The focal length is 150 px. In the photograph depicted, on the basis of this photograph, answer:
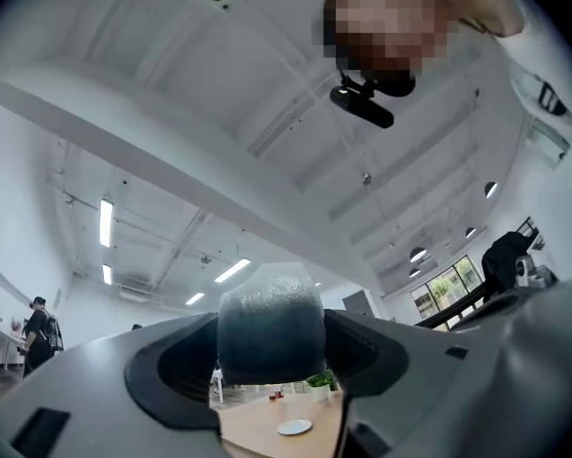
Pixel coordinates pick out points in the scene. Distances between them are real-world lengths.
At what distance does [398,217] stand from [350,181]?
2.647 m

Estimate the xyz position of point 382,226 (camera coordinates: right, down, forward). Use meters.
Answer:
(3.132, -0.114, 4.686)

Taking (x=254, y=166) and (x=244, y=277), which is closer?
(x=254, y=166)

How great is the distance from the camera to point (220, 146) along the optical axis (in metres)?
1.540

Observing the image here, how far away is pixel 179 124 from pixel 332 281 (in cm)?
655.7

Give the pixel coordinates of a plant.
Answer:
(318, 380)

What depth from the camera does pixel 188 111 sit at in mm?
1405

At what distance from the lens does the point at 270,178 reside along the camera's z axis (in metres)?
2.193

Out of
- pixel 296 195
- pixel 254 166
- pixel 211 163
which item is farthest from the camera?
pixel 296 195

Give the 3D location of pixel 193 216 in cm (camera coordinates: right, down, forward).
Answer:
(-178.4, -27.1, 271.0)

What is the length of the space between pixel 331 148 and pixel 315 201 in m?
1.228

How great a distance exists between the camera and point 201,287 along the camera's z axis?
504.2cm

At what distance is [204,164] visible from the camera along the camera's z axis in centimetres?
114.7

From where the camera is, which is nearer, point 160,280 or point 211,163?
point 211,163

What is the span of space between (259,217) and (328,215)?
292.0cm

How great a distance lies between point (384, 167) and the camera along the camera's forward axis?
311.3 cm

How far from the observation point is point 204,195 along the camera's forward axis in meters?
1.069

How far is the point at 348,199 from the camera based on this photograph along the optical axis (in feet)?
12.022
